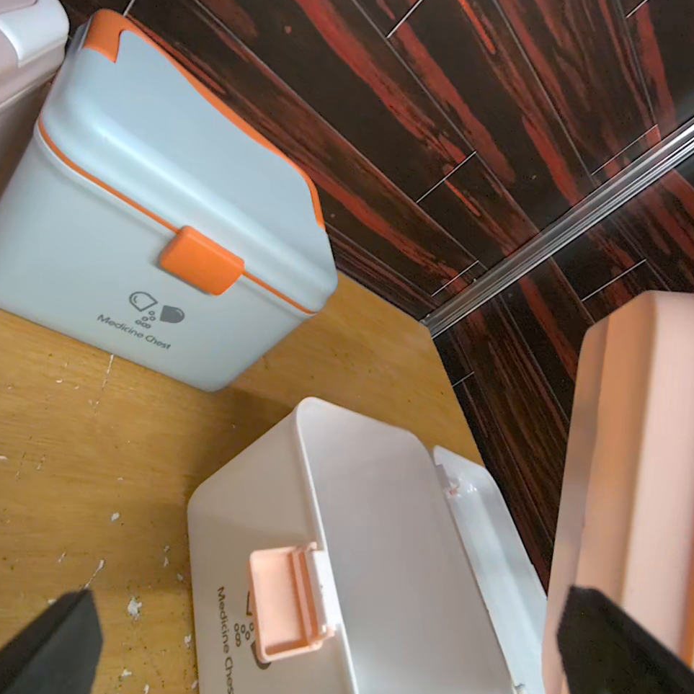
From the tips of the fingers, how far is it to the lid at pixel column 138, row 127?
263 mm
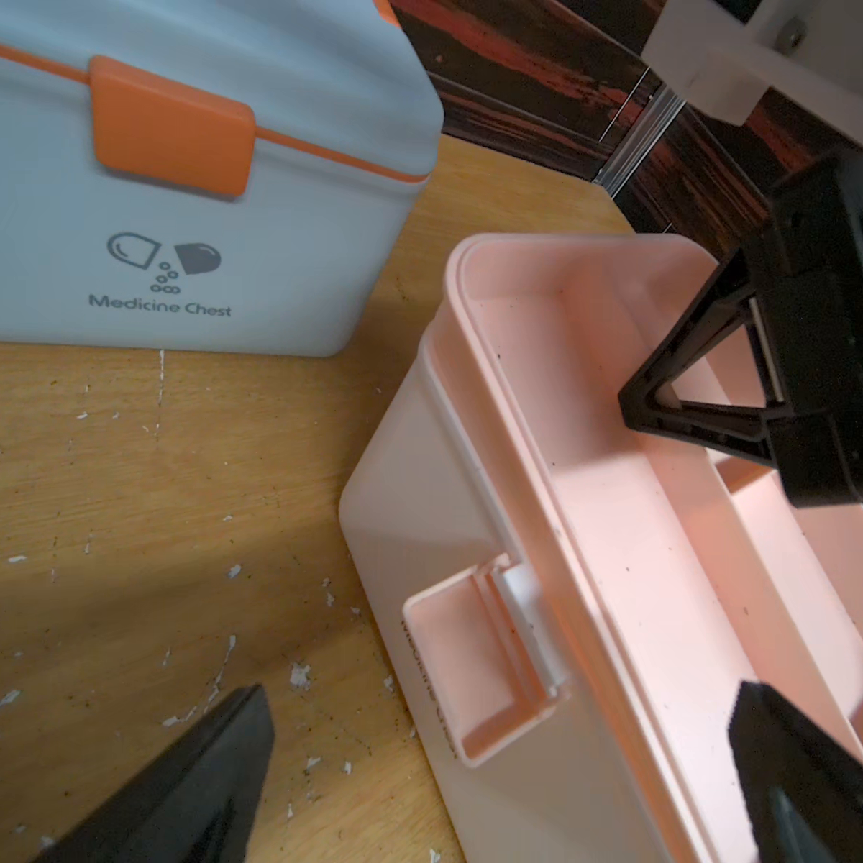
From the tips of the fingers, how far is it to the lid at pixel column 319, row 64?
206 mm
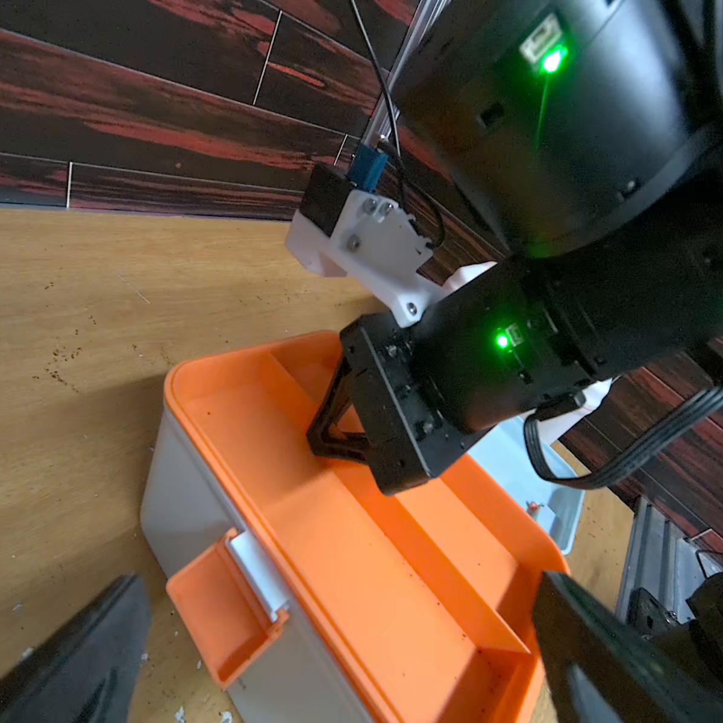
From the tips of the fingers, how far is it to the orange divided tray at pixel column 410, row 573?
140 mm
